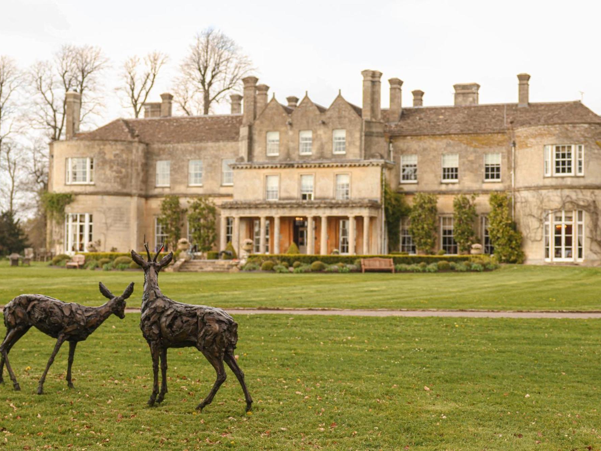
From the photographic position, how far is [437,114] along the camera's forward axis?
149ft

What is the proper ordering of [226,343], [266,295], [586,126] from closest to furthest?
[226,343]
[266,295]
[586,126]

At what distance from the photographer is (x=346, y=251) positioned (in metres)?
43.9

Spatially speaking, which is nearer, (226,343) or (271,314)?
(226,343)

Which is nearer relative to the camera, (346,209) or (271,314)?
(271,314)

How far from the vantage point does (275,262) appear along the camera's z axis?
3736 cm

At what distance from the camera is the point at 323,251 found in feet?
141

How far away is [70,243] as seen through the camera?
46735 mm

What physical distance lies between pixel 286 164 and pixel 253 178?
2.09m

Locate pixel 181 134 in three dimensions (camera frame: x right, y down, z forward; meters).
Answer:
(-7.25, -5.52, 48.96)

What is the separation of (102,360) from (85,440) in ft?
14.5

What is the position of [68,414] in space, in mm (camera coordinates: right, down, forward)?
(-2773, 2259, 9635)

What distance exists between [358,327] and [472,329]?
2.31m

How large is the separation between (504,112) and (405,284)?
20.1m

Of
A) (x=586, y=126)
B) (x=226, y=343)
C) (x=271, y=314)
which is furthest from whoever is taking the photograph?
(x=586, y=126)

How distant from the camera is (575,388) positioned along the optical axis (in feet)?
38.2

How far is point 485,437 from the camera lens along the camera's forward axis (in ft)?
29.8

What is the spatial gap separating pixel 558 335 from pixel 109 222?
35061mm

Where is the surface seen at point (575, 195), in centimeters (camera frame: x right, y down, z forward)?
(1351, -150, 3983)

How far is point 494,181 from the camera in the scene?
4299 centimetres

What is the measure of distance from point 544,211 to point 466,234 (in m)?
4.13

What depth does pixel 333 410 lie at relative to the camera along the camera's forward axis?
10028 millimetres

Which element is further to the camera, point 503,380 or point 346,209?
point 346,209
